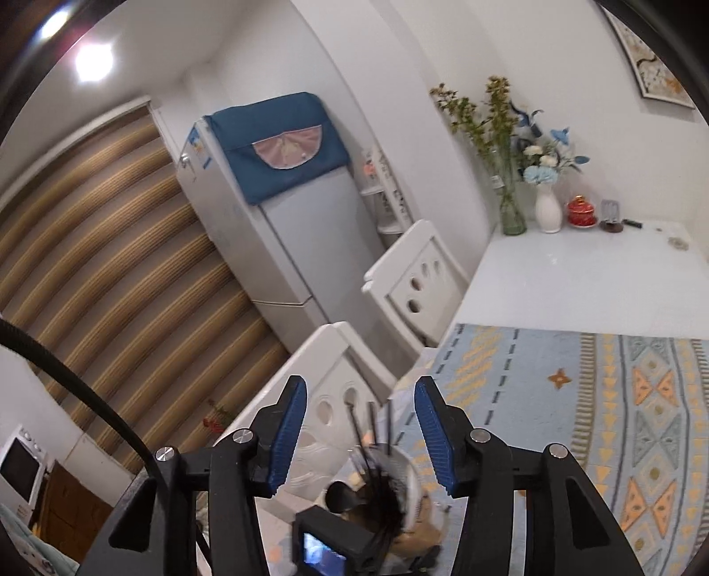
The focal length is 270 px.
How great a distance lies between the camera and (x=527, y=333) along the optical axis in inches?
18.47

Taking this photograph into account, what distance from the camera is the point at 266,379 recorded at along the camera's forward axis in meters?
1.590

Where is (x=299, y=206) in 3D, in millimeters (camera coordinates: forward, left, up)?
(975, 215, 410)

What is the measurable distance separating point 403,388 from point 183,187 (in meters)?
1.302

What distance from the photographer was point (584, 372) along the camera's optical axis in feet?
1.088

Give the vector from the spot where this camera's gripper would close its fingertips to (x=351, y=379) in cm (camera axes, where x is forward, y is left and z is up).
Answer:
(39.4, 0.9, -9.2)

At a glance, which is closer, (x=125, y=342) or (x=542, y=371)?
(x=542, y=371)

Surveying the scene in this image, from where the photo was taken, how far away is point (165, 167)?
1.083 meters

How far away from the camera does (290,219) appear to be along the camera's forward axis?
955mm

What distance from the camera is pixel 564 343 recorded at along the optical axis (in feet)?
1.314

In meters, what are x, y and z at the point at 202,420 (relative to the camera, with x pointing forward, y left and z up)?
(1.299, 0.875, -0.611)

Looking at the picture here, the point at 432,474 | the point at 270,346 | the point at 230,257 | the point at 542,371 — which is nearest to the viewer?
the point at 432,474

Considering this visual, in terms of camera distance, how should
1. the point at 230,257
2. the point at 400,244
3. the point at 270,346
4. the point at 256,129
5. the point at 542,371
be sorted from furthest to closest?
1. the point at 270,346
2. the point at 230,257
3. the point at 256,129
4. the point at 400,244
5. the point at 542,371

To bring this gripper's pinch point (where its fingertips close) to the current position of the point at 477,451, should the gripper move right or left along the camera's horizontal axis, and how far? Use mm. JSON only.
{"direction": "right", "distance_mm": 36}

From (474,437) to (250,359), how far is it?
1.606 metres

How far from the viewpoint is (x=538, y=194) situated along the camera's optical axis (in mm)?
661

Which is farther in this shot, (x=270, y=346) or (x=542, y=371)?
(x=270, y=346)

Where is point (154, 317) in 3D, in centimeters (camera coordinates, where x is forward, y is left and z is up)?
(112.9, 103.8, -1.9)

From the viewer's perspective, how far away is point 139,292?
3.499 ft

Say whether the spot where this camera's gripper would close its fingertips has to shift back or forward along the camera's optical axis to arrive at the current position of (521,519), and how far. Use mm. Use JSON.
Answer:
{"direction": "forward", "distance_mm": 91}

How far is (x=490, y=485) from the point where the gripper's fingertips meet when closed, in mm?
82

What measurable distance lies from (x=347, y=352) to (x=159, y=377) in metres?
1.221

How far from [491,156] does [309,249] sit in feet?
2.448

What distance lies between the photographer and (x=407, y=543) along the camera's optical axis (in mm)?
190

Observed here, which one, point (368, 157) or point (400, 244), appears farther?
point (368, 157)

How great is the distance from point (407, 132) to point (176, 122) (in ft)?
4.567

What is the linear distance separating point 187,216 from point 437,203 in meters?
1.263
